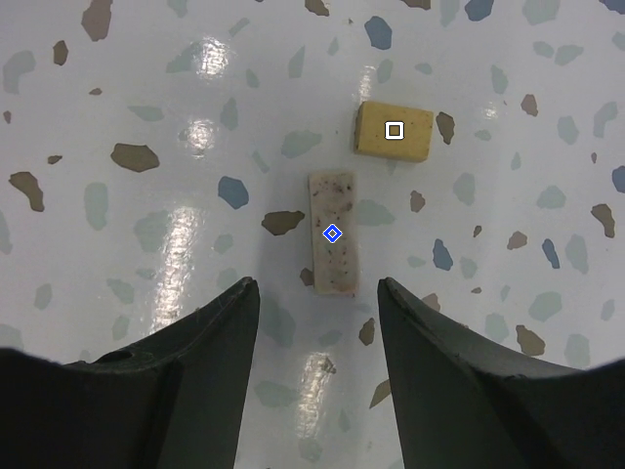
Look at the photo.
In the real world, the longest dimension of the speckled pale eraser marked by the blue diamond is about 54 mm.
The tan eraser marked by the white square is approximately 22 mm in width.
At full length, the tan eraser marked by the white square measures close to 34 mm.
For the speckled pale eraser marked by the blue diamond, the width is 20 mm.
